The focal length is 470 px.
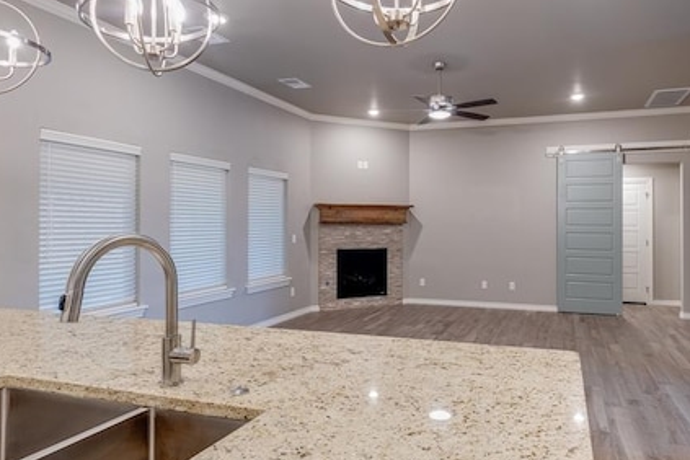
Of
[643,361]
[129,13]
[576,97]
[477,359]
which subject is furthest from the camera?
[576,97]

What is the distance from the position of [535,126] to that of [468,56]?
283 centimetres

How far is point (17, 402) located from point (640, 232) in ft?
26.3

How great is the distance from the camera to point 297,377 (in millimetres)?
1256

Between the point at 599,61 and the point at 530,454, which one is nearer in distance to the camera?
the point at 530,454

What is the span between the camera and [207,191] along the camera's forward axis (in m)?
5.20

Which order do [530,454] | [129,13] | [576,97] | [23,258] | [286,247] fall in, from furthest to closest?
[286,247]
[576,97]
[23,258]
[129,13]
[530,454]

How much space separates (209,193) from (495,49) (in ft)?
10.7

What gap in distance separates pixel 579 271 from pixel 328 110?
14.0ft

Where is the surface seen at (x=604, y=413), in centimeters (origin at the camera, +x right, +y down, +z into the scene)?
(183, 130, 312)

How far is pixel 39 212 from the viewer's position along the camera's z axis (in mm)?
3672

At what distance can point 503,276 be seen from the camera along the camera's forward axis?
22.7ft

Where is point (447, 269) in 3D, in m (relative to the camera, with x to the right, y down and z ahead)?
(1.66, 0.63, 7.31)

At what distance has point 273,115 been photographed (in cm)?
618

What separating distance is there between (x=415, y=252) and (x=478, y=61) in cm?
366

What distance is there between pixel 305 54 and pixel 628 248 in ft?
19.5

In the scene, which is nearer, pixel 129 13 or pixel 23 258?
pixel 129 13

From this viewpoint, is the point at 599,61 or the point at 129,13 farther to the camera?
the point at 599,61

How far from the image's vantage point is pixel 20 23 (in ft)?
11.6

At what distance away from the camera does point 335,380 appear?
1.23m

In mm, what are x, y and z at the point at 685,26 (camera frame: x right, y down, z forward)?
(2760, -1646, 3412)

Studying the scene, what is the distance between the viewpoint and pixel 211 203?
5.24m

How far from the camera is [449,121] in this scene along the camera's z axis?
7.04 meters
